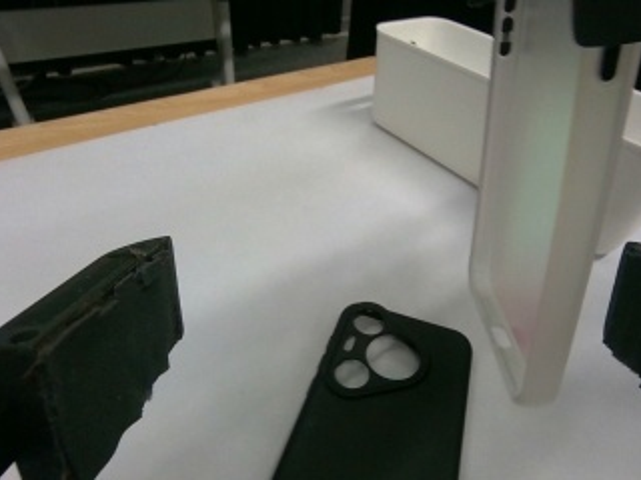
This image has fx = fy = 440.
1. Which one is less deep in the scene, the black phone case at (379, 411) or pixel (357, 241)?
the black phone case at (379, 411)
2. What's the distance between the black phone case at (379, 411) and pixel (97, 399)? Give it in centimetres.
16.5 cm
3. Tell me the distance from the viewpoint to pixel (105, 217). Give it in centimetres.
32.1 cm
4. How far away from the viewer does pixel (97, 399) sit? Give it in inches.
2.6 in
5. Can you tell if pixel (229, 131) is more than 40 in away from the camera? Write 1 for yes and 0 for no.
0
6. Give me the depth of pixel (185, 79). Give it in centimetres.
203.3 cm
